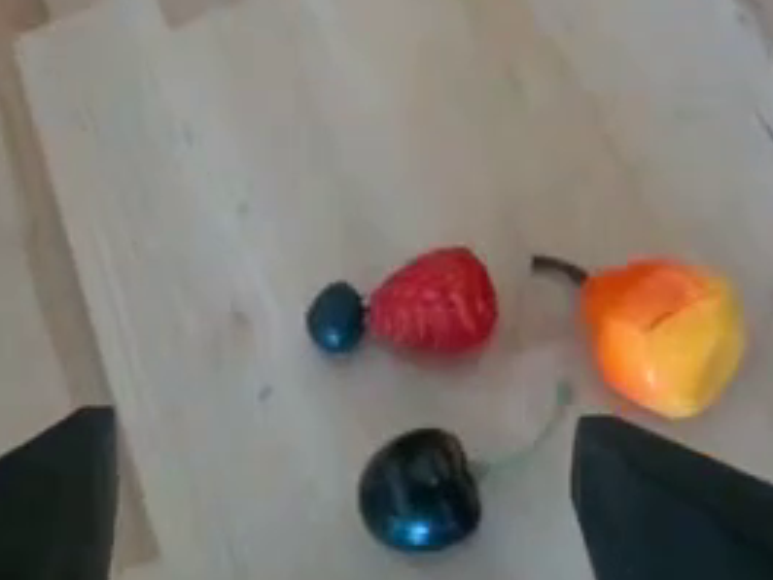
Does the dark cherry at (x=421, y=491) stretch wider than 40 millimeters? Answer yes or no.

no

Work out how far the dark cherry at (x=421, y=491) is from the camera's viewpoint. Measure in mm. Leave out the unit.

187

